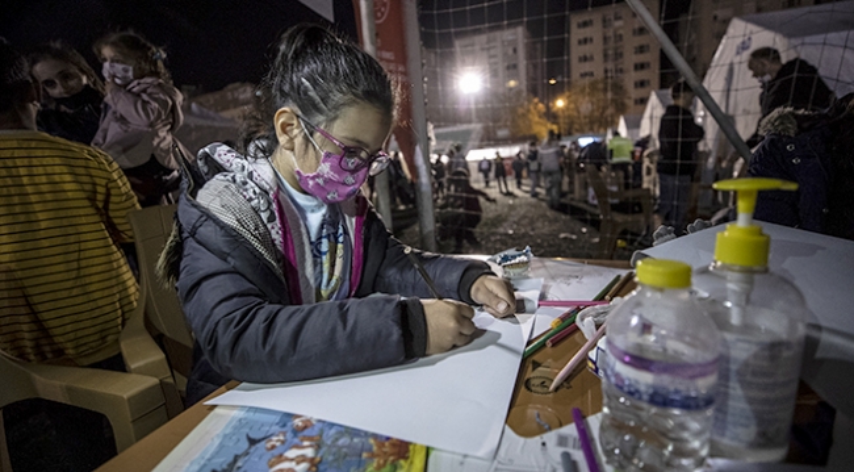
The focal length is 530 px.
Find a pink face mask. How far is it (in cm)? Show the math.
Position in the image: (339, 170)
Edge pixels: (298, 180), (388, 158)
Size in the image = √((388 - 298)² + (180 - 158)²) = 93 px
True size ≈ 12.4 cm
Distance = focal length × true size / size in the image = 530 × 12.4 / 93 = 70.7 cm
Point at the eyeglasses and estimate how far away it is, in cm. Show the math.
Position in the image: (354, 154)
Edge pixels: (298, 117), (384, 170)
Size in the image = √((384 - 298)² + (170 - 117)²) = 101 px
True size ≈ 13.3 cm
Distance = focal length × true size / size in the image = 530 × 13.3 / 101 = 69.8 cm
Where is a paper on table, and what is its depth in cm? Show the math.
Position in the image: (417, 393)
Edge pixels: (214, 404), (514, 380)
Size in the image = √((514 - 214)² + (404 - 380)²) = 301 px
True size ≈ 28.0 cm
Distance = focal length × true size / size in the image = 530 × 28.0 / 301 = 49.3 cm
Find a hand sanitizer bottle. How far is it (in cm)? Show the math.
Position in the image: (752, 334)
Edge pixels: (746, 179), (757, 460)
Size in the image = √((757 - 746)² + (460 - 179)²) = 281 px
True size ≈ 19.6 cm
Distance = focal length × true size / size in the image = 530 × 19.6 / 281 = 37.0 cm
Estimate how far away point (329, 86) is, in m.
0.67
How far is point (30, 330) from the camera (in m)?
0.96
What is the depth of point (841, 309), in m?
0.45
